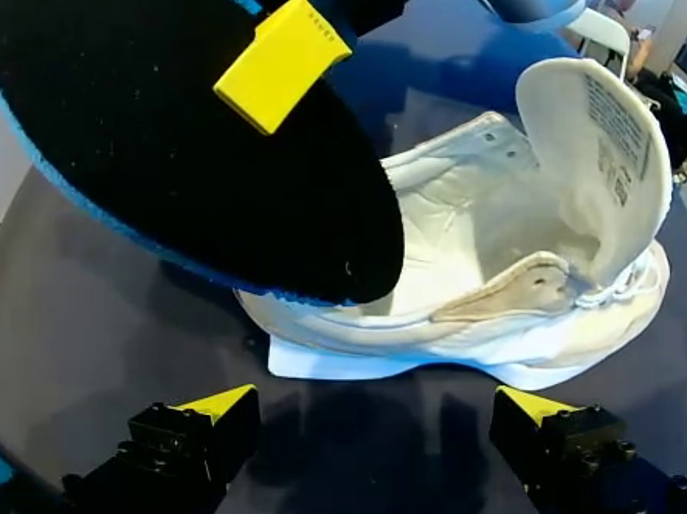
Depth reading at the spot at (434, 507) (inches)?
5.6 in

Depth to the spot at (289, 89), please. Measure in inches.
3.2 in

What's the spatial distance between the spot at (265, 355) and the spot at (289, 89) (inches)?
6.2 in

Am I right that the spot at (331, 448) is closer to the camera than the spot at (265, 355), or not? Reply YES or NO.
YES

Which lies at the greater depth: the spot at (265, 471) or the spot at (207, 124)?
the spot at (265, 471)

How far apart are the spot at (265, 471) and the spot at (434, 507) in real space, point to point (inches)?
3.9 in

